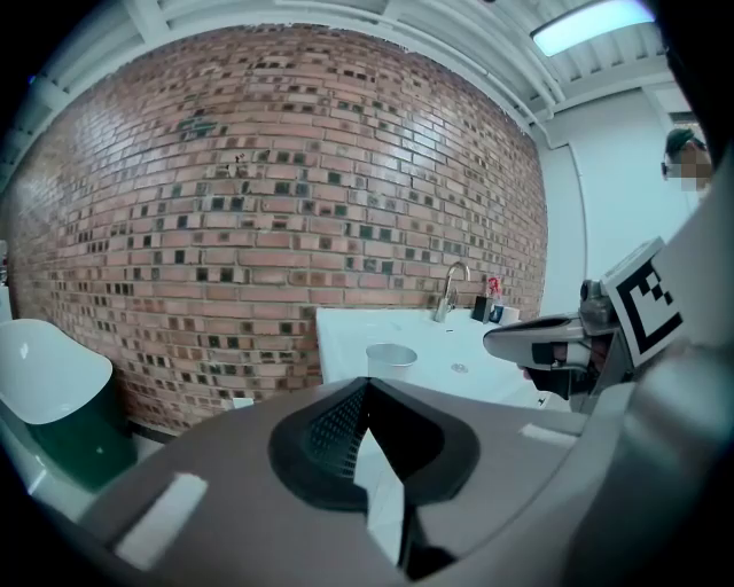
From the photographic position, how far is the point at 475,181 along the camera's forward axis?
744mm

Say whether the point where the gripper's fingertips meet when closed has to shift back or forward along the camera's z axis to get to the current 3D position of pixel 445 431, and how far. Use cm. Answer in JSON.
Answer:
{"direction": "back", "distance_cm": 6.4}

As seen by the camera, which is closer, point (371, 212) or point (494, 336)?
point (494, 336)

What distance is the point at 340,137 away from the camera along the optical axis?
519 mm

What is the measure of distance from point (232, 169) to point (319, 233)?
1.298 feet

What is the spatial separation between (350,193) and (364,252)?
22.4 centimetres

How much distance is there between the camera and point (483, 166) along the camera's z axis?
0.753 metres

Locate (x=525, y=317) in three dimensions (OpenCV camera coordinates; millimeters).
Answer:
(1309, 204, 1112)

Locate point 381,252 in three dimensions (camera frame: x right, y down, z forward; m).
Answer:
(0.058, -0.149, 0.641)

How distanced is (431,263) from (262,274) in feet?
2.181

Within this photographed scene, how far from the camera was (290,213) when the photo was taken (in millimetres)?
521

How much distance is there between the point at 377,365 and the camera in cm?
23.5

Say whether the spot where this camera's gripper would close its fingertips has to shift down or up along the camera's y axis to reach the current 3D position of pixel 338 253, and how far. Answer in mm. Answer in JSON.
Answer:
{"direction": "up", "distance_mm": 188}

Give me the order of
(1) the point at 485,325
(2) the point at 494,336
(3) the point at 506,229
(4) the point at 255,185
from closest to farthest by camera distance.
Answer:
(2) the point at 494,336 → (4) the point at 255,185 → (1) the point at 485,325 → (3) the point at 506,229

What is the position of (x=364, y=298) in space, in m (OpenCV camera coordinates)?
(-0.007, 0.024, 0.648)

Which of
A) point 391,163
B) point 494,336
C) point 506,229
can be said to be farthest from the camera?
point 506,229

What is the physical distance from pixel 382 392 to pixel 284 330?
1.899 ft

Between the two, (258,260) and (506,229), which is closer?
(258,260)

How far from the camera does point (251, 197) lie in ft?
1.544

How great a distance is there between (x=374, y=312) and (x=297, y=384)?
42.5cm

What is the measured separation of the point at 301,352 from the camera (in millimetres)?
603

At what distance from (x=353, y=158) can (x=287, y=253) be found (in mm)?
430

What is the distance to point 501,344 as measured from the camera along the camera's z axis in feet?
0.448

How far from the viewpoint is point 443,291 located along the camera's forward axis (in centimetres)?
68.6

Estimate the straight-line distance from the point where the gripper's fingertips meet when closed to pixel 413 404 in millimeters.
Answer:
44

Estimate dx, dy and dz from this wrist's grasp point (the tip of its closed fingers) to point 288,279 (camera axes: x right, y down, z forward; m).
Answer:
(-0.269, -0.098, 0.443)
